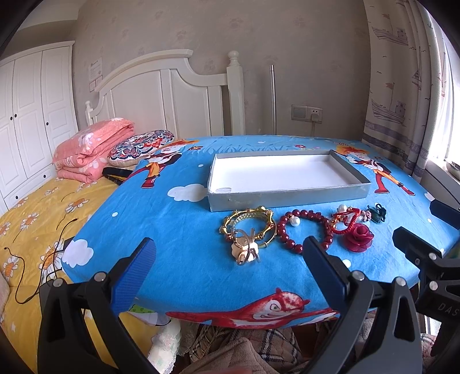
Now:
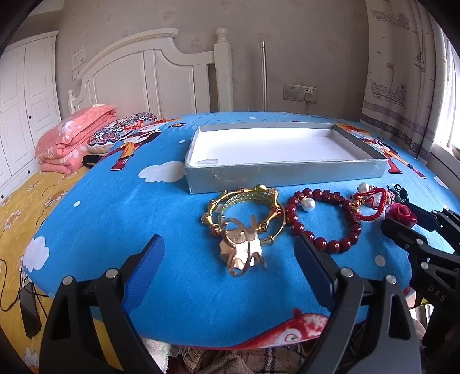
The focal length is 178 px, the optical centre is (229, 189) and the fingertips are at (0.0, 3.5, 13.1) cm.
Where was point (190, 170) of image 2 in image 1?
[211, 195]
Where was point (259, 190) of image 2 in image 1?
[260, 210]
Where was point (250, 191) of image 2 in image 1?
[254, 211]
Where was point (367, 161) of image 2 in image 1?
[351, 186]
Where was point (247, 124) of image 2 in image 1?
[256, 152]
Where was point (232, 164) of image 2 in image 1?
[241, 192]
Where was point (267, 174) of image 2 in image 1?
[267, 198]
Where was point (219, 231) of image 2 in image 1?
[231, 237]
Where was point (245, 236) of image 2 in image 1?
[247, 241]
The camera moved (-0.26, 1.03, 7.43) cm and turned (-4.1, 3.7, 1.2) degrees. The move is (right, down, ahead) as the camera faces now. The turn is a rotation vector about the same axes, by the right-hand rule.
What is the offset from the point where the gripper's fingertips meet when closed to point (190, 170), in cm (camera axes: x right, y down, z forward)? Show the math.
Match in image 1: (211, 195)
Lens distortion: small
With the camera's turn undone = (211, 195) rotated by (4.1, -3.7, -1.2) degrees = (199, 183)
Parallax in y = 183 - 170 = 13 px
Pixels from centre = 183 - 189 = -6 px
Depth = (focal length * move down - pixels from centre * move ahead) / parallax = (178 * 1.03 - (-6) * 7.43) / 13 = (183.34 - (-44.58)) / 13 = 227.92 / 13 = 17.5 cm
Right of the camera = (x - centre x) * depth / focal length = (190 - 229) * 17.5 / 178 = -3.8 cm
Down from the camera = (y - centre y) * depth / focal length = (170 - 189) * 17.5 / 178 = -1.9 cm
Offset = (right, down, depth) - fingertips = (-3.8, -1.9, 17.5) - (0.0, 3.5, 13.1) = (-3.8, -5.4, 4.4) cm
Would closing now pinch that exact spot? no
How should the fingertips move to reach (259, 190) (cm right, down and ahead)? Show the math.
Match in image 1: (260, 210)
Lens distortion: too large to triangulate
Depth ~ 17.5 cm
Right of the camera = (x - centre x) * depth / focal length = (259 - 229) * 17.5 / 178 = 2.9 cm
Down from the camera = (y - centre y) * depth / focal length = (190 - 189) * 17.5 / 178 = 0.1 cm
Offset = (right, down, depth) - fingertips = (2.9, 0.1, 17.5) - (0.0, 3.5, 13.1) = (2.9, -3.4, 4.4) cm
Would closing now pinch that exact spot? no
